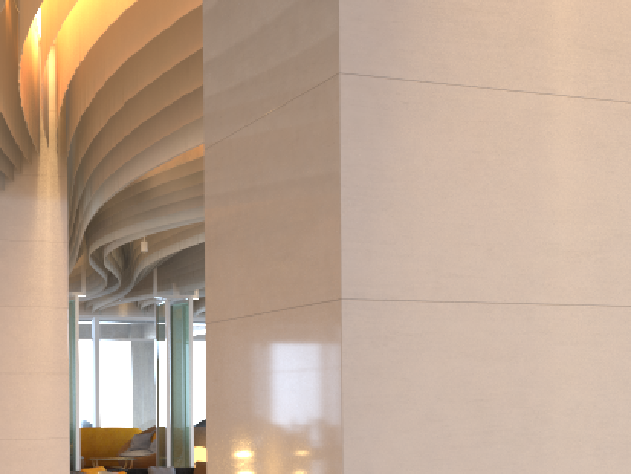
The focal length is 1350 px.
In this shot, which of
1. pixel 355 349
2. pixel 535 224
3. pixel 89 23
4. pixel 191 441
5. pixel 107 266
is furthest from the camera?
pixel 191 441

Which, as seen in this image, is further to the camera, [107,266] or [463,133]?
[107,266]

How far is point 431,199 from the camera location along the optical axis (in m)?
3.90

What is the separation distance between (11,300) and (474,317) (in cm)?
962

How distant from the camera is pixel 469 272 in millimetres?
3918

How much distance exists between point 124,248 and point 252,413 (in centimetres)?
1665

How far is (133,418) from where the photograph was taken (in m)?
30.8

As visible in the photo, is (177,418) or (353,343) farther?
(177,418)

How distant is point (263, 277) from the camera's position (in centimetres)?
435

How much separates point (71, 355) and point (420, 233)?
20.1m

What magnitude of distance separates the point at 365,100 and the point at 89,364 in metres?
27.4

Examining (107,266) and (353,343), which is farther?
(107,266)

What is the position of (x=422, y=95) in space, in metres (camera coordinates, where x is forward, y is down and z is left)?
(3.92, -0.40, -0.31)

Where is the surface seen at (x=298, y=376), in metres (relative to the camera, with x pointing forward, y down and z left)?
(4.03, 0.42, 0.05)

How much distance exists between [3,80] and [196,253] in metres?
11.1

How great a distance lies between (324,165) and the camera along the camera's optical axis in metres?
3.90

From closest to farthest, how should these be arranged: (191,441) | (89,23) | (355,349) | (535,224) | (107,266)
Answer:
(355,349) < (535,224) < (89,23) < (107,266) < (191,441)

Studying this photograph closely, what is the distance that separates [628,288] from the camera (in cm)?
412

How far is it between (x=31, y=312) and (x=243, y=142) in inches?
347

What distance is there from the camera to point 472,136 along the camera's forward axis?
3.97 metres

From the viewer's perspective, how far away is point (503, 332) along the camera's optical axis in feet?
12.9

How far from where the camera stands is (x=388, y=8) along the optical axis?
12.8 feet

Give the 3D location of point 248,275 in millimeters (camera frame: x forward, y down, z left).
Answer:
(4485, 130, 220)
